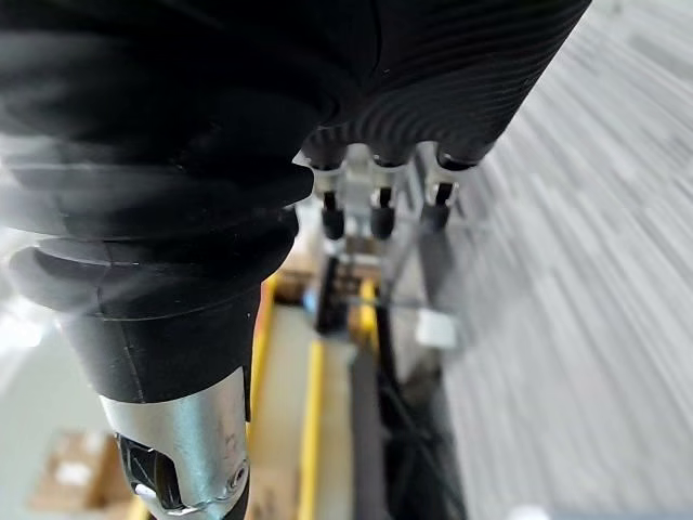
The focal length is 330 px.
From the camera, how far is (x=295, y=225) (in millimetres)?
77

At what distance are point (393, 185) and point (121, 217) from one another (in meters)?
0.128

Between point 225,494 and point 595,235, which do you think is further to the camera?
point 595,235

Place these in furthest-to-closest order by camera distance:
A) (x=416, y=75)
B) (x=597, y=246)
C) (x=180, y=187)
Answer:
1. (x=597, y=246)
2. (x=416, y=75)
3. (x=180, y=187)

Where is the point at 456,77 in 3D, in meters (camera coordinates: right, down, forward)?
(0.027, -0.044, 0.074)

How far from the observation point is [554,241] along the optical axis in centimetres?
94.5

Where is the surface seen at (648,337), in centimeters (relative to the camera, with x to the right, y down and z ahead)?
(66.8, 14.0, 69.6)

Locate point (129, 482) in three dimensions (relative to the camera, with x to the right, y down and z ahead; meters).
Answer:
(-0.053, 0.054, 0.083)

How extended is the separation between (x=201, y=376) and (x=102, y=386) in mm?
19

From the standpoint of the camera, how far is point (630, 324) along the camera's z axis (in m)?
0.730

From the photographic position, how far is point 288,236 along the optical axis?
71mm

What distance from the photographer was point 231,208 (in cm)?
5.5

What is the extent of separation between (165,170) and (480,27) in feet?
0.206

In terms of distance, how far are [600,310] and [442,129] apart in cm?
94.4

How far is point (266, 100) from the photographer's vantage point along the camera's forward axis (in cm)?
5.3

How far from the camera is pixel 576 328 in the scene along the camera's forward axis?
2.781ft

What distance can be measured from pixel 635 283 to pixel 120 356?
978 mm

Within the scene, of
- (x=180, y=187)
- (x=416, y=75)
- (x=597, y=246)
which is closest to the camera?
(x=180, y=187)

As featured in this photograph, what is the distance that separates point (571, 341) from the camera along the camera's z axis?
86.0 centimetres

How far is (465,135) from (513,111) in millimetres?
14

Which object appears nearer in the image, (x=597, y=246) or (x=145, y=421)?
(x=145, y=421)

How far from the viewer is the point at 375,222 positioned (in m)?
0.193
